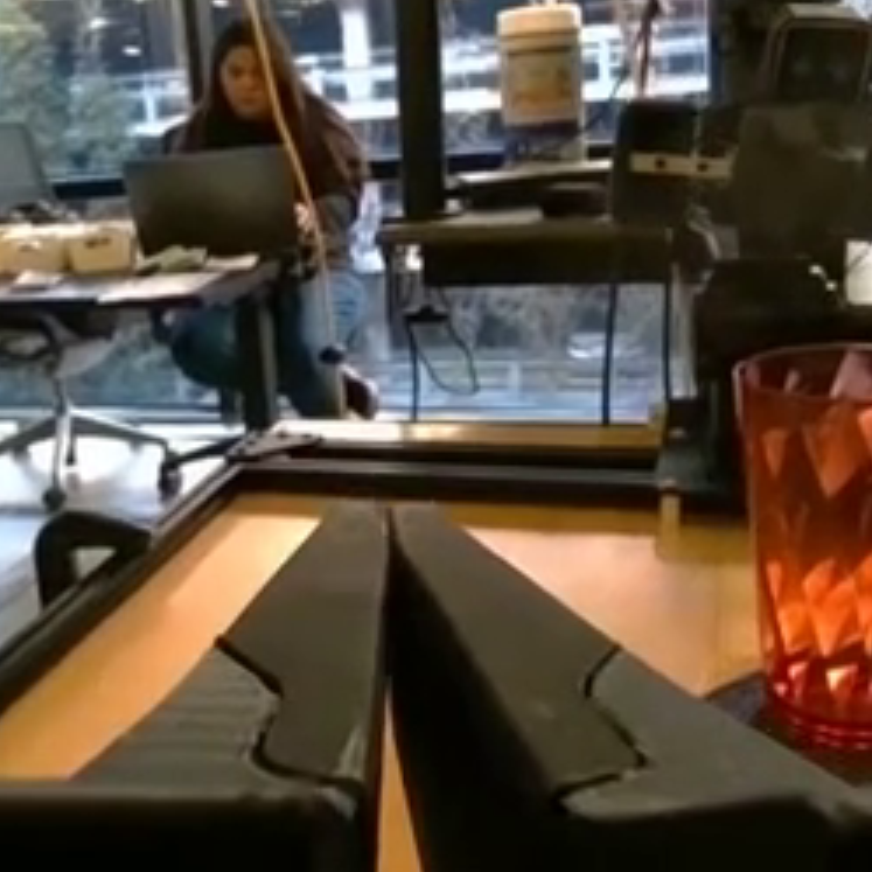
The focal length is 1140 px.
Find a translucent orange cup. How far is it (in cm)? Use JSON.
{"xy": [849, 407], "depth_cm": 45.0}
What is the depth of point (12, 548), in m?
2.818
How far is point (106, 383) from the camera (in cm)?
343.6
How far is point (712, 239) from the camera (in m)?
0.611
